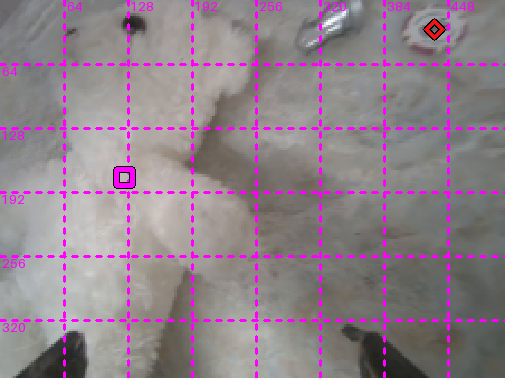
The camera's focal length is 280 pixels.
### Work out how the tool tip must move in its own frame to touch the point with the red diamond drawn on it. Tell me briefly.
16.3 cm right, 9.1 cm up and 17.1 cm forward from the fingertips.

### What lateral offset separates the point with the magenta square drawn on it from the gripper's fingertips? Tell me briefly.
About 5.0 cm left, I think.

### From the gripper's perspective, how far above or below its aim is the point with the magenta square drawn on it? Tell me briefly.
About 2.0 cm up.

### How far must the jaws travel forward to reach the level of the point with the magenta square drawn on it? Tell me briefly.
Approximately 8.4 cm.

